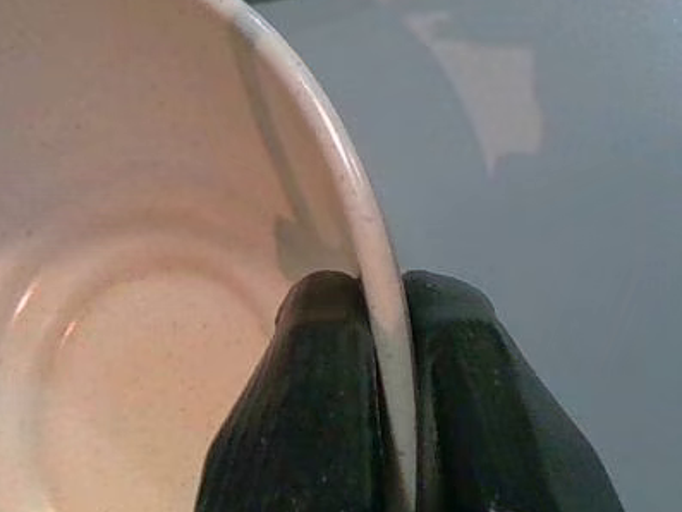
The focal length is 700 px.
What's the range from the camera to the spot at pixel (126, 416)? approx. 15.7cm
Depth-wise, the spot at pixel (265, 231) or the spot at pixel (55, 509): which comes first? the spot at pixel (265, 231)
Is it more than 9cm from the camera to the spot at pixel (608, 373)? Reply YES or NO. YES
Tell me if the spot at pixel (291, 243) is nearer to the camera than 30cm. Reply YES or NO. YES
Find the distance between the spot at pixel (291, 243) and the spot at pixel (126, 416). approx. 6.0cm
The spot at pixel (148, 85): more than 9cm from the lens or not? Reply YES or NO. YES
